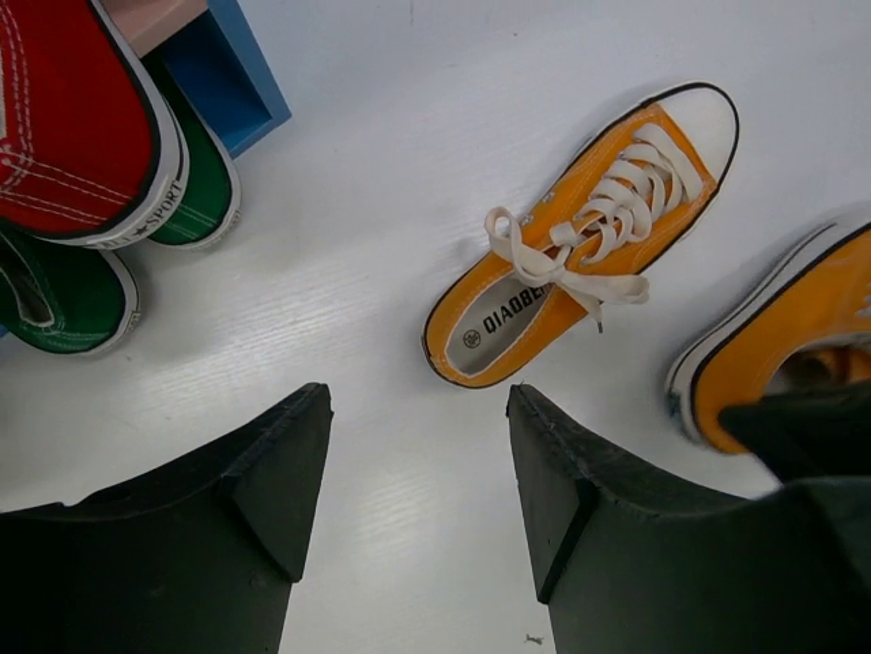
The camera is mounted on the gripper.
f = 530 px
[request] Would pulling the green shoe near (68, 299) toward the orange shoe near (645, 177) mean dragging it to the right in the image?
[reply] Yes
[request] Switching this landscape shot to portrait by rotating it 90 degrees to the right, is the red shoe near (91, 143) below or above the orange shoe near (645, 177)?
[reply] Above
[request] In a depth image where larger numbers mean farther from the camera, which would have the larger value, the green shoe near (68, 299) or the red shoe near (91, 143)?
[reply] The green shoe
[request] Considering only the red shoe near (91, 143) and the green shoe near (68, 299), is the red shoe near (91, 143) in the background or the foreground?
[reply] The foreground
